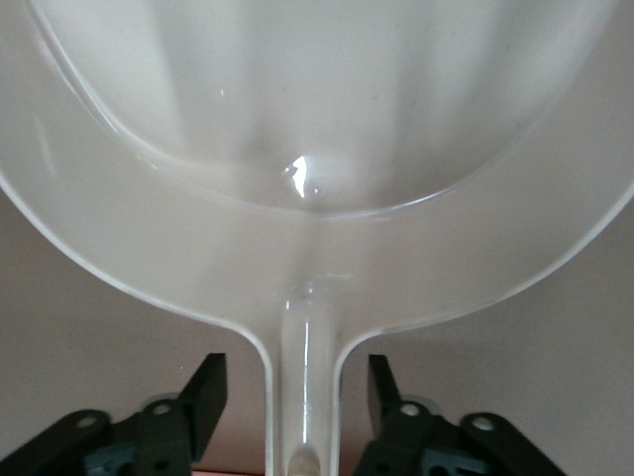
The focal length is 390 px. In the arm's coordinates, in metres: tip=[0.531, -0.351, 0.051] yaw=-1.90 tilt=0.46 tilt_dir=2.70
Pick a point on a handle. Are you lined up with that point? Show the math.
Handle: at (303, 397)
Spot straight below the gripper: (296, 387)
Gap right in the image ≈ 0.005 m
Gap up in the image ≈ 0.016 m (measured in the arm's xy plane; from this camera angle, the point appears below the landing spot)
Image right, in the arm's axes = (cos(yaw), sin(yaw)) = (cos(-1.90), sin(-1.90)) = (-0.323, -0.946)
Image up, in the arm's axes = (-sin(yaw), cos(yaw)) = (0.946, -0.323)
Move = gap right × image right + gap up × image up = 0.005 × (-0.323, -0.946) + 0.016 × (0.946, -0.323) = (0.014, -0.010) m
Goal = tip + move = (0.531, -0.351) + (0.014, -0.010) = (0.545, -0.361) m
Length of the move = √(0.014² + (-0.010)²) = 0.017 m
Lined up (within 0.02 m)? 0.017 < 0.02, so yes
